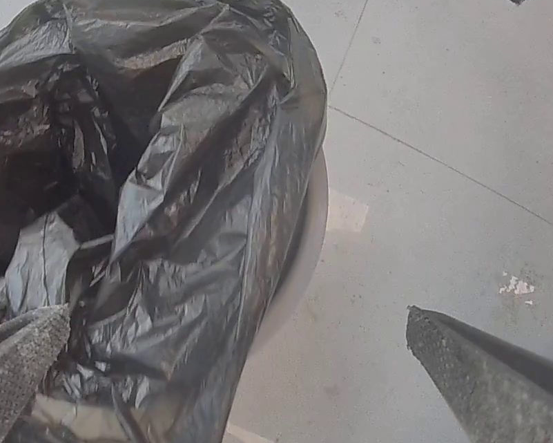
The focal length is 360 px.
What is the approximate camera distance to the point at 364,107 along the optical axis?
530 mm

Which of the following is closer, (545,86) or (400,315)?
(400,315)

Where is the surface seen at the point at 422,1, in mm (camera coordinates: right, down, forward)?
(317, -434, 631)

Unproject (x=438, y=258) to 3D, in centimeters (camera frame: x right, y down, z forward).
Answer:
(22.3, 5.6, 49.0)

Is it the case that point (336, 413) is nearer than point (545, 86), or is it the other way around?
point (336, 413)

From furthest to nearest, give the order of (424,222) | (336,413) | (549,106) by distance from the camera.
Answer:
(549,106), (424,222), (336,413)

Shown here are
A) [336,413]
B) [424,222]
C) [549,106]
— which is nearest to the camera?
[336,413]

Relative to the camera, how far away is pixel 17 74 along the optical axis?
166mm

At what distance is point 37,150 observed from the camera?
193 mm

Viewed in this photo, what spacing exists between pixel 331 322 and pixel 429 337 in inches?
14.12

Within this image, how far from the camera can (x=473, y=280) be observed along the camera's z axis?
49.4 cm

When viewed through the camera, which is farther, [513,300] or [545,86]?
[545,86]

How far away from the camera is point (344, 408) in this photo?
0.415m

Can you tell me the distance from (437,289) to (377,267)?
0.094 m

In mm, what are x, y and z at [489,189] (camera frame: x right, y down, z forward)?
(342, -38, 542)

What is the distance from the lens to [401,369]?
17.39 inches

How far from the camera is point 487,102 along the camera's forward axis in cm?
58.9

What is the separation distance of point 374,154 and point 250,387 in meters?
0.346

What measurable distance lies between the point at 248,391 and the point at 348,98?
0.422 m

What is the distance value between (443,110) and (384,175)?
183 millimetres

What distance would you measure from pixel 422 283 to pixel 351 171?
0.178 metres

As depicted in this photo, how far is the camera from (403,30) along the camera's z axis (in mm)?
595

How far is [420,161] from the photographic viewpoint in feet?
1.721
